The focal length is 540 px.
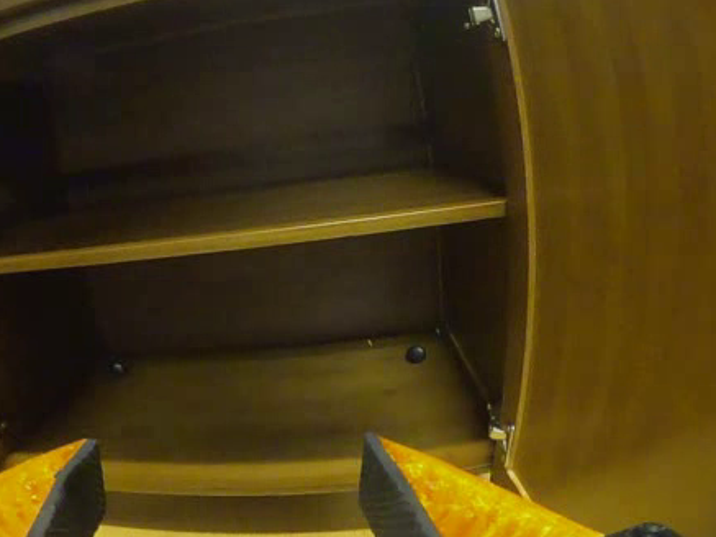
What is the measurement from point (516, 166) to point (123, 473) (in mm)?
501

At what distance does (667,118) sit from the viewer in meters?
0.199

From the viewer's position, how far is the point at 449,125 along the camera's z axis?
0.547 m

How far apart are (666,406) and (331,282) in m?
0.576

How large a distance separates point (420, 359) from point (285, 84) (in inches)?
17.89

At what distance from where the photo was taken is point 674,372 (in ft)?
0.727

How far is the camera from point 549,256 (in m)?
0.353

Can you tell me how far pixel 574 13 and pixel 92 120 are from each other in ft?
2.073

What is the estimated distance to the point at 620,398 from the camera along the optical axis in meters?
0.274

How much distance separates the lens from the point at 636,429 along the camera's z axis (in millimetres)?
255

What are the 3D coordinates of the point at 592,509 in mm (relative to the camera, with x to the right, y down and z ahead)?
(166, 181, 296)

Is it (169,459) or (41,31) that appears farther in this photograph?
(169,459)

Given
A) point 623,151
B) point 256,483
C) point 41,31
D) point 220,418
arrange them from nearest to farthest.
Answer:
point 623,151
point 41,31
point 256,483
point 220,418

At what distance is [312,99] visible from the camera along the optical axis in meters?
0.667

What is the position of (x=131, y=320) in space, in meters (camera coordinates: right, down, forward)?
(-0.341, 0.095, 0.753)

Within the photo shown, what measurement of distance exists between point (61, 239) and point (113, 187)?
270 mm

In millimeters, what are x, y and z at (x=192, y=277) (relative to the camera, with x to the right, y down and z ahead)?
(-238, 17, 739)

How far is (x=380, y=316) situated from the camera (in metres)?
0.793

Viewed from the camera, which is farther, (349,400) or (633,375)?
(349,400)

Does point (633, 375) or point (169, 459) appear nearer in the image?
point (633, 375)

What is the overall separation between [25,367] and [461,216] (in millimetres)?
546

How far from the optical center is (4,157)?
20.96 inches

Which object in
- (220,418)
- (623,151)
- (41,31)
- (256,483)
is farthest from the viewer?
(220,418)
